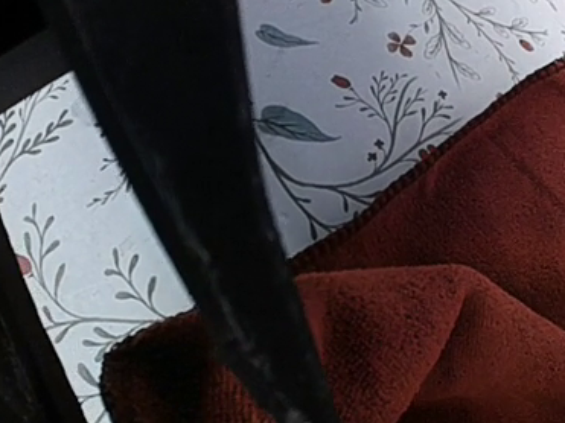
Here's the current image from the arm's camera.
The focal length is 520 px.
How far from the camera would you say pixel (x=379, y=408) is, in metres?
0.112 m.
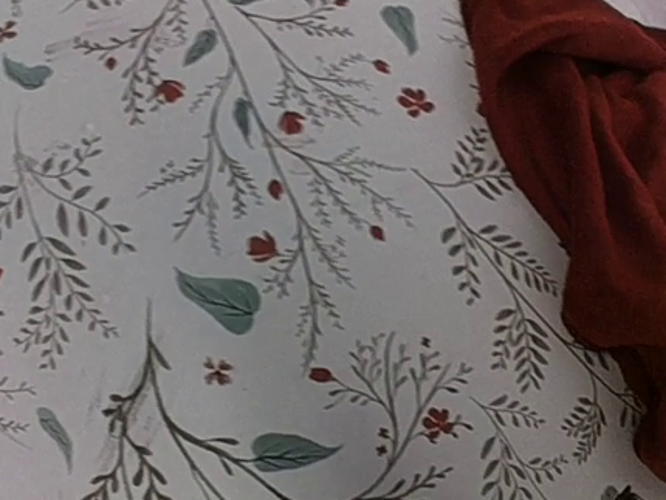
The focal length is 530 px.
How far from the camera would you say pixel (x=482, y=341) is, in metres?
0.211 m.
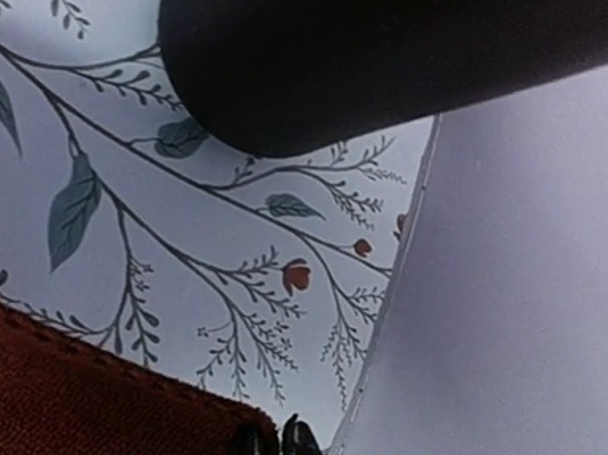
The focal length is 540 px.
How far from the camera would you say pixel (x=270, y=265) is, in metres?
0.221 m.
